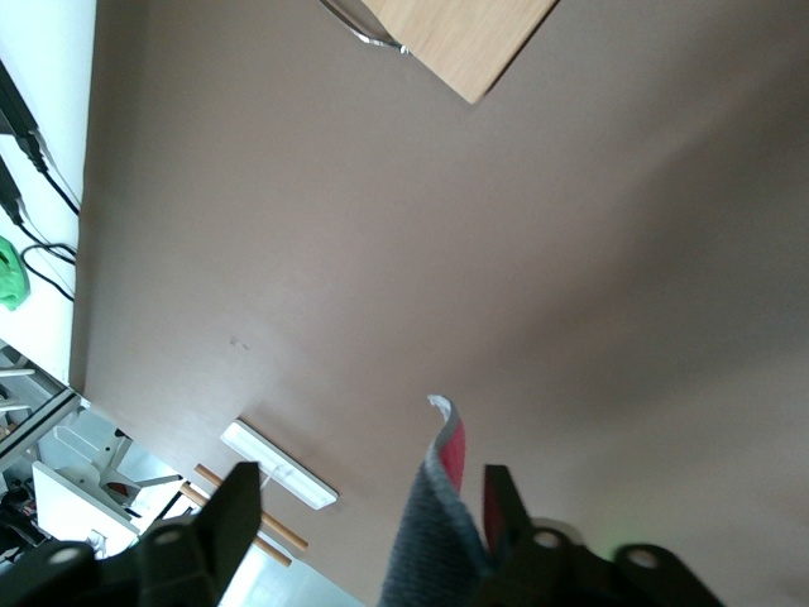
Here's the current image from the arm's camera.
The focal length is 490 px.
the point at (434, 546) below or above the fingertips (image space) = below
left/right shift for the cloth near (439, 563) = right: 2 cm
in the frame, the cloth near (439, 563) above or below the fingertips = below
